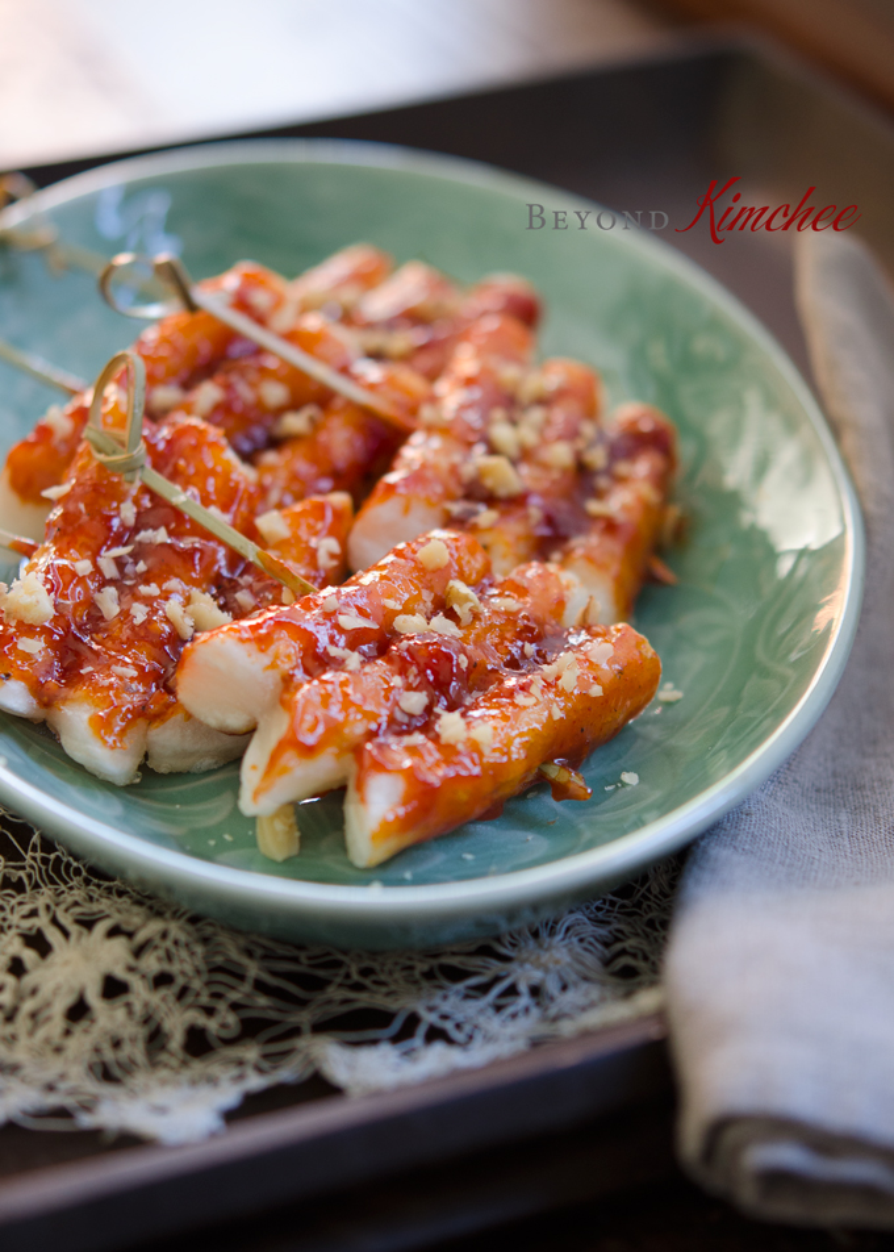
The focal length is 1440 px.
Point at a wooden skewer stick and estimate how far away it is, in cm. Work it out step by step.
Position in the image: (241, 326)
Opposite edges: (109, 263), (414, 426)
Apparent size = √((414 − 109)² + (426 − 263)²) = 346 px
Physical size ≈ 6.7 cm
Distance = focal length × physical size ÷ apparent size = 1440 × 6.7 ÷ 346 = 27.9 cm
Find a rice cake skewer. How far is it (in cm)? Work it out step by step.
Position in the image: (397, 685)
Opposite edges: (242, 783), (568, 580)
Apparent size = √((568 − 242)² + (783 − 580)²) = 384 px
Physical size ≈ 5.9 cm
Distance = focal length × physical size ÷ apparent size = 1440 × 5.9 ÷ 384 = 22.1 cm
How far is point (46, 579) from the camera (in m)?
0.233
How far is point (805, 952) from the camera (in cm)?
20.3
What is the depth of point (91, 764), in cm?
22.7
